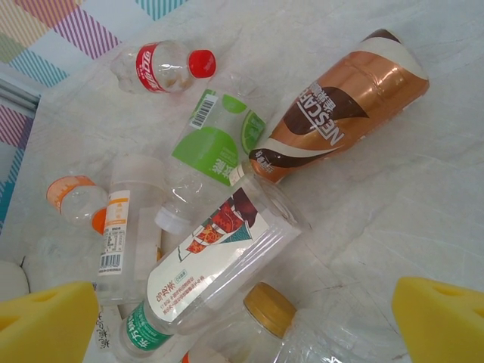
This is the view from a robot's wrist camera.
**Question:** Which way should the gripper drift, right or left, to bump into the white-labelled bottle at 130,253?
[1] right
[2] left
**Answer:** [2] left

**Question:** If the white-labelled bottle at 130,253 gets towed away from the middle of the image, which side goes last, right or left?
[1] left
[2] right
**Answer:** [2] right

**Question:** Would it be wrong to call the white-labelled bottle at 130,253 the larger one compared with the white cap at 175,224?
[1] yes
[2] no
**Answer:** [2] no

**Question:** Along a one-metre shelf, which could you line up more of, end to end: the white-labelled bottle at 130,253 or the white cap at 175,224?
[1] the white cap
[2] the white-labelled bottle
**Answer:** [1] the white cap

